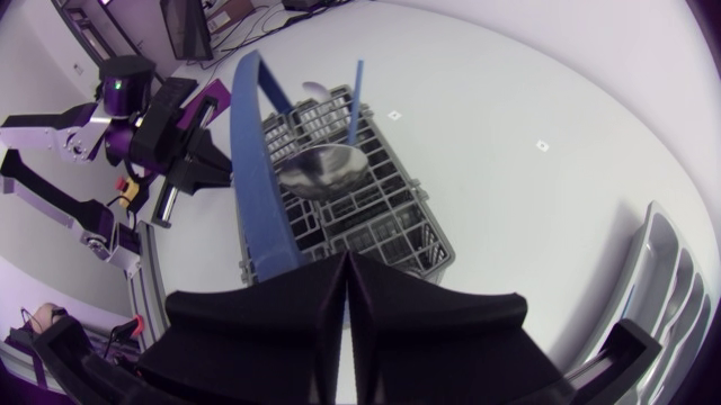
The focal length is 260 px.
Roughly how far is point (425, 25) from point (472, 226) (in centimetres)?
51.8

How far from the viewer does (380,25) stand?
57.2cm

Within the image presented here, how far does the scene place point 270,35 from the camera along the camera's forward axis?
0.77 meters

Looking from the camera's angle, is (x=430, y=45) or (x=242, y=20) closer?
(x=430, y=45)

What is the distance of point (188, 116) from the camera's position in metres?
0.63

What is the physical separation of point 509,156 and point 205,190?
0.51 m

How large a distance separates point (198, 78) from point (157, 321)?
87.1 centimetres

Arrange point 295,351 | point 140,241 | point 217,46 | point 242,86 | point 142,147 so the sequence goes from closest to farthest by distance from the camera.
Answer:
point 295,351, point 242,86, point 142,147, point 140,241, point 217,46

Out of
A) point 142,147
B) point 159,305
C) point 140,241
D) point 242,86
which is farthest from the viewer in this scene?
point 140,241

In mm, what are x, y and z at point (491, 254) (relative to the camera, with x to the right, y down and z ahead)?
(157, 72, 247)

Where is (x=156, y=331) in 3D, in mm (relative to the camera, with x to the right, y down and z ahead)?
(-303, 222, 267)

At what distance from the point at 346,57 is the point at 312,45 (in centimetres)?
15.8

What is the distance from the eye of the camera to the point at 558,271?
0.21 m

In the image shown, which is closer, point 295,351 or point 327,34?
point 295,351

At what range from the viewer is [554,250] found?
0.724ft

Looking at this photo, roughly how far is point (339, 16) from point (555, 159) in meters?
0.73

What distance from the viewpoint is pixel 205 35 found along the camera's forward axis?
2.066 ft

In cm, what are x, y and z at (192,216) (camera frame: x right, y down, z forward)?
(-29.6, 5.0, 41.3)

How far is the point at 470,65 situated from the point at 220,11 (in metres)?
2.02

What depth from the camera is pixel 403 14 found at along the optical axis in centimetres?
58.1

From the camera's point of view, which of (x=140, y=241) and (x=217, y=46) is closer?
(x=140, y=241)

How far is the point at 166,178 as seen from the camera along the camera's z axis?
228 mm

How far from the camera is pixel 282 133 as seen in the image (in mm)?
254
